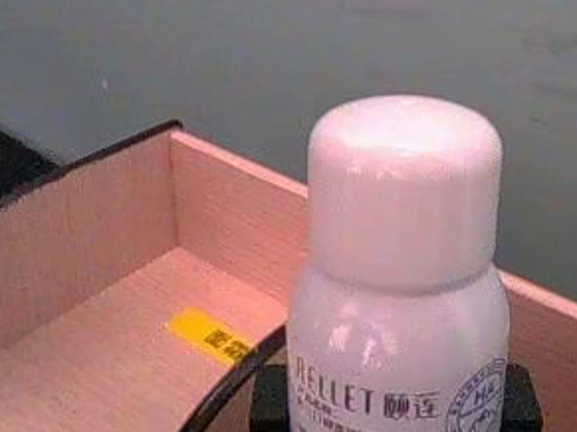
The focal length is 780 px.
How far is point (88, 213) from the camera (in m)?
0.28
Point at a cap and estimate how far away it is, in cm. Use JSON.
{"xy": [403, 167], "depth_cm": 11.5}
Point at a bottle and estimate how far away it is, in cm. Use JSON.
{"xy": [397, 325], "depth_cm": 12.2}
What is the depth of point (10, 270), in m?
0.26
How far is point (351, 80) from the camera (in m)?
0.35
